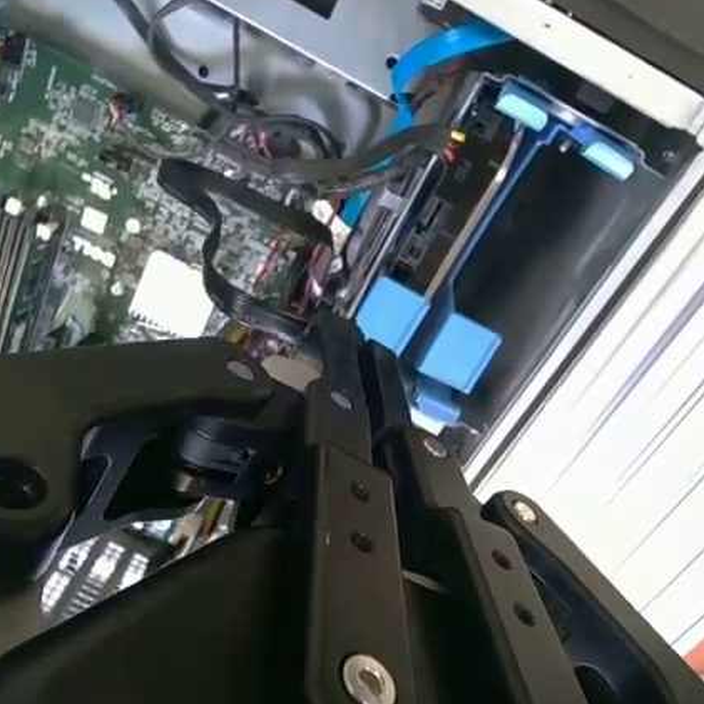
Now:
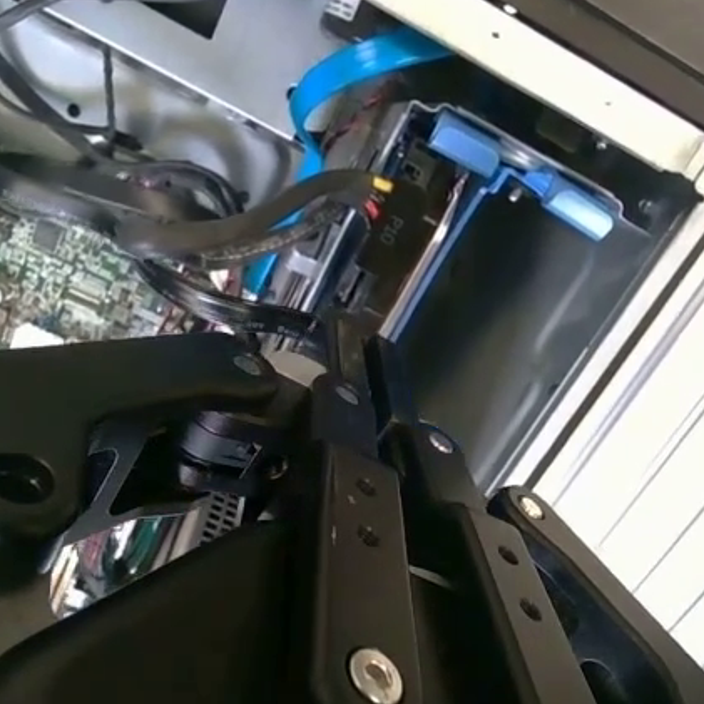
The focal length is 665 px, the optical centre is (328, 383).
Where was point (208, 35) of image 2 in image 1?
[326, 16]
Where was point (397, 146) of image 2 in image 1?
[471, 106]
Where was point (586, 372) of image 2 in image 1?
[608, 284]
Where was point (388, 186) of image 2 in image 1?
[462, 137]
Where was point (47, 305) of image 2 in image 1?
[175, 235]
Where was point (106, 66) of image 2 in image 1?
[234, 35]
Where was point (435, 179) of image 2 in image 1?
[499, 133]
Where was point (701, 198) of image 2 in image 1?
[701, 148]
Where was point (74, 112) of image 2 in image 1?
[204, 73]
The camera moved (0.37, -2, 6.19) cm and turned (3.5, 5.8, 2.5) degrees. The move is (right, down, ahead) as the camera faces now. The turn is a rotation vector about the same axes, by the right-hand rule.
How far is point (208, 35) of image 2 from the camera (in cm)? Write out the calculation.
In image 1: (326, 16)
Lens distortion: small
With the camera's turn undone = (326, 16) rotated by (-3.5, -5.8, -2.5) degrees = (245, 67)
Shift in x = 245 - 208 = 37 px
Pixels from centre = 245 - 328 = -83 px
Depth = (focal length × move right - pixels from centre × move ahead) / shift = (665 × 0.37 - (-83) × 6.19) / 37 = (246.05 - (-513.77)) / 37 = 759.82 / 37 = 20.5 cm
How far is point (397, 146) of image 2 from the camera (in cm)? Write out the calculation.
In image 1: (471, 106)
Lens distortion: small
With the camera's turn undone = (471, 106) rotated by (-3.5, -5.8, -2.5) degrees = (389, 152)
Shift in x = 389 - 397 = -8 px, too small to triangulate
Depth ≈ 16.1 cm
